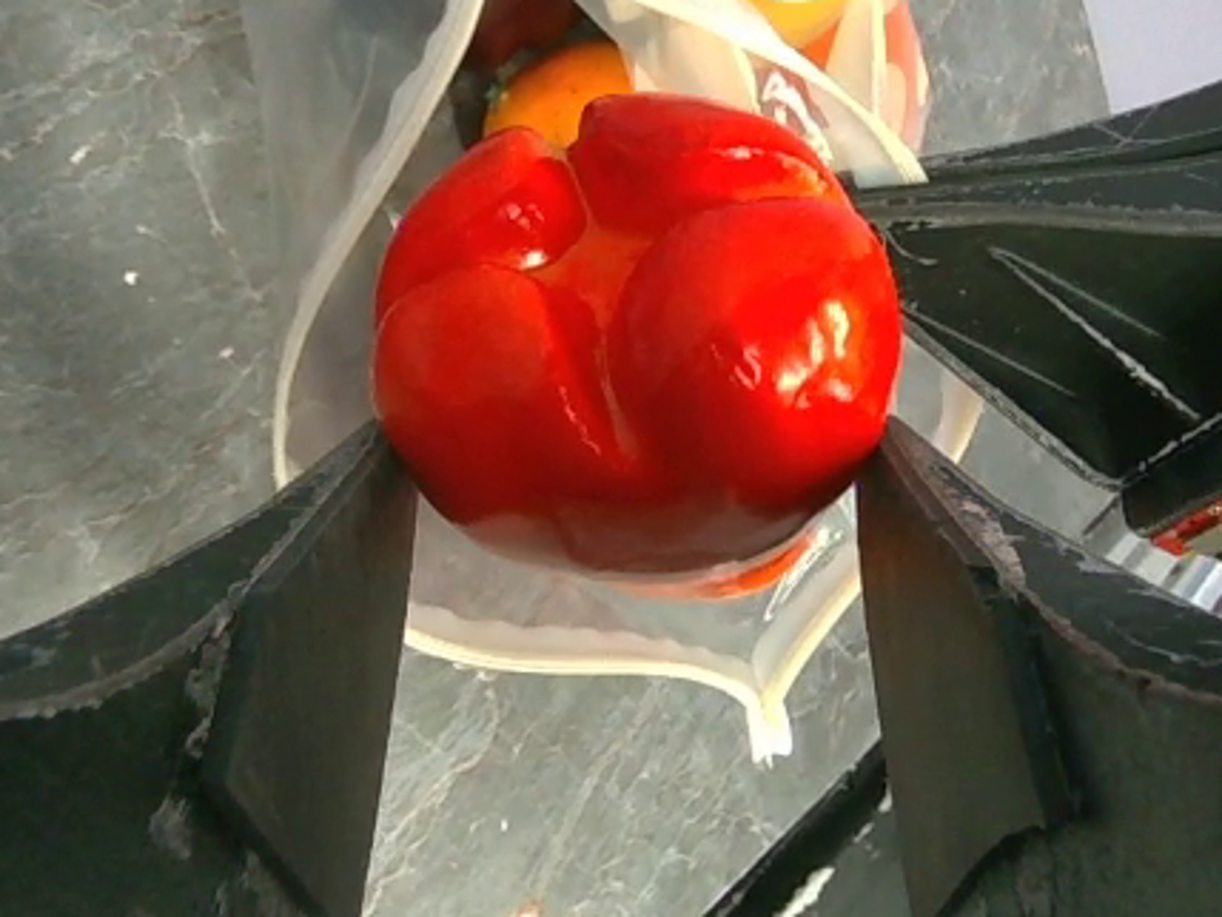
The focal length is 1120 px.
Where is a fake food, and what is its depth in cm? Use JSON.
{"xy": [639, 326], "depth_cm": 11.7}
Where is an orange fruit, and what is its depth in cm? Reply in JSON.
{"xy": [542, 101], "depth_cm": 28.0}
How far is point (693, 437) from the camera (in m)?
0.115
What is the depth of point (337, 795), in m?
0.107
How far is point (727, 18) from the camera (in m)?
0.176
